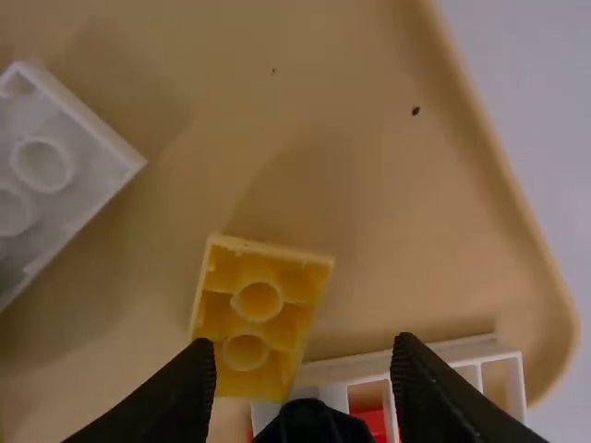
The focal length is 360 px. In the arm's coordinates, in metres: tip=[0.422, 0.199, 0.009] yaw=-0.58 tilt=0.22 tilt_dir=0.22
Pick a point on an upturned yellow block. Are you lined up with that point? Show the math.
Upturned yellow block: pixel (265, 329)
Spot straight below the gripper: (302, 345)
Error right in the picture ≈ -0.009 m
Error up in the picture ≈ 0.005 m
Picture right, in the arm's axes = (cos(yaw), sin(yaw)) = (cos(-0.58), sin(-0.58)) = (0.836, -0.548)
Picture up, in the arm's axes = (-sin(yaw), cos(yaw)) = (0.548, 0.836)
Move = error right * picture right + error up * picture up = -0.009 * (0.836, -0.548) + 0.005 * (0.548, 0.836) = (-0.005, 0.009) m
New position = tip + move = (0.422, 0.199) + (-0.005, 0.009) = (0.417, 0.208) m
Distance to move = sqrt((-0.005)^2 + 0.009^2) = 0.010 m
Lined up (within 0.02 m)? 0.010 < 0.02, so yes
